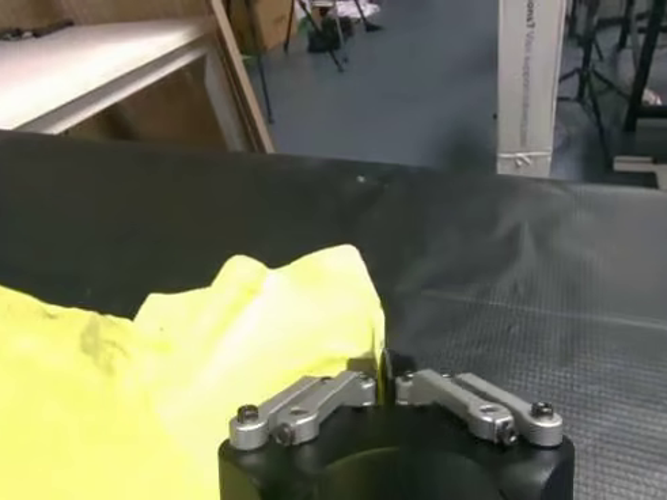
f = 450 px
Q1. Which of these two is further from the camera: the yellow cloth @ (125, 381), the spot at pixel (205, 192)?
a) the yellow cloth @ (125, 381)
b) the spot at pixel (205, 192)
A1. b)

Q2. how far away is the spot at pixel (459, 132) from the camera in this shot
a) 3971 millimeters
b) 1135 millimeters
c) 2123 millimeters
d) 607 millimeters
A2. c)

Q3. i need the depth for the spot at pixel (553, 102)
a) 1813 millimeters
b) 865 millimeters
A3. b)

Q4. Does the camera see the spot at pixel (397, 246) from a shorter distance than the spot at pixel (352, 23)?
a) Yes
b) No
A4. a)

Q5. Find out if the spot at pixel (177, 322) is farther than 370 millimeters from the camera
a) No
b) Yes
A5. a)

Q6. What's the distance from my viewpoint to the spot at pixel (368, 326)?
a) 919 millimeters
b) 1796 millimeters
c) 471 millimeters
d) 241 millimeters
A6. d)

